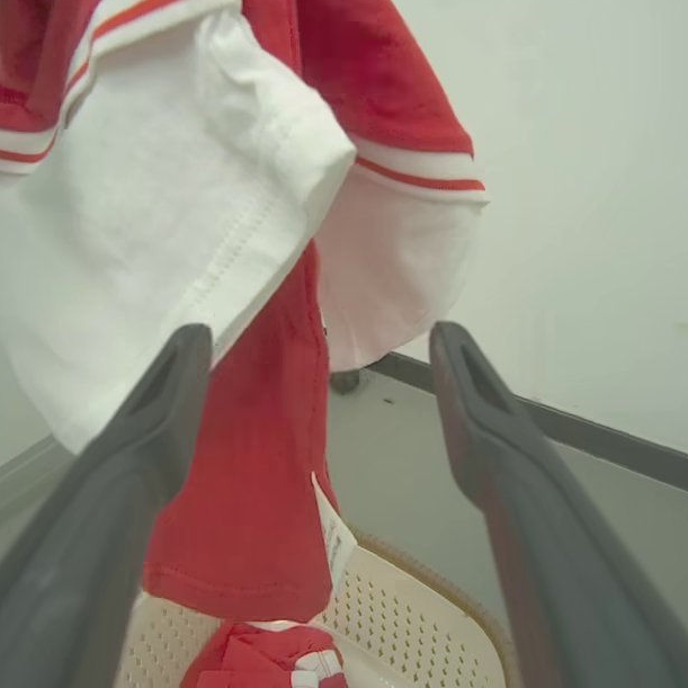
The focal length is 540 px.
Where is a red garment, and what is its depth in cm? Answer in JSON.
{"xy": [253, 658], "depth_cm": 43.1}
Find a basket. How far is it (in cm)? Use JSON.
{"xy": [418, 639], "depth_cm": 42.9}
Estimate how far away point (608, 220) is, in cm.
53.8
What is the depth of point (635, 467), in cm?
64.7
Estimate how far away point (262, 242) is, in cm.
13.2
